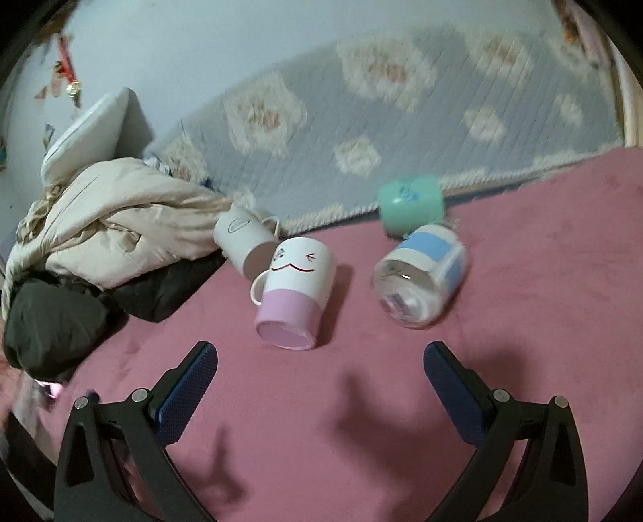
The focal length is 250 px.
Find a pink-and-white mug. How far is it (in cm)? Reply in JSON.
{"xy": [291, 294], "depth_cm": 22.9}
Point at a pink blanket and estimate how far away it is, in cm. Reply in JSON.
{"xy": [342, 430], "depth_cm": 17.6}
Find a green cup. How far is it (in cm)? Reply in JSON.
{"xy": [409, 205], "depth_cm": 30.3}
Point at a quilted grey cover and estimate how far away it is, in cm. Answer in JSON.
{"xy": [474, 109], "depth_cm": 35.1}
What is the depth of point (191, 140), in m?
0.51
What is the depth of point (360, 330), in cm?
25.2
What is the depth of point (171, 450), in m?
0.18
